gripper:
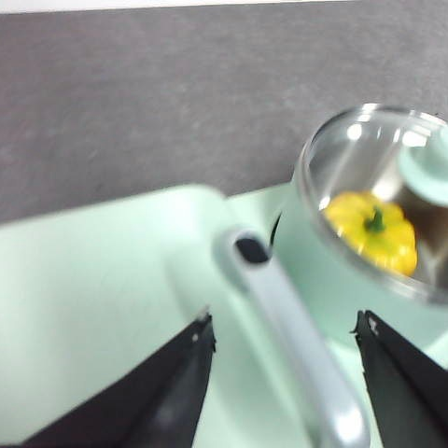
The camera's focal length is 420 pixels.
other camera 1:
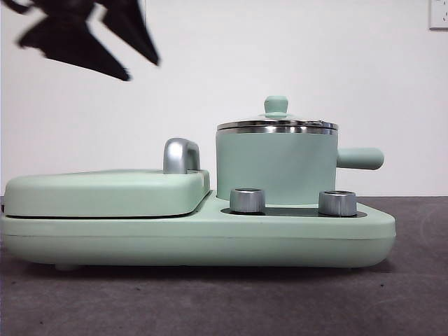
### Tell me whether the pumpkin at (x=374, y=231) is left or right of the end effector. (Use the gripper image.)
right

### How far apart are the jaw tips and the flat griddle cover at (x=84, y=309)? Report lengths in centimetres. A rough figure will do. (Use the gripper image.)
15 centimetres

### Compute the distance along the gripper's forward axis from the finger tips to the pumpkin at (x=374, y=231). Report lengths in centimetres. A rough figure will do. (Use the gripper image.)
17 centimetres

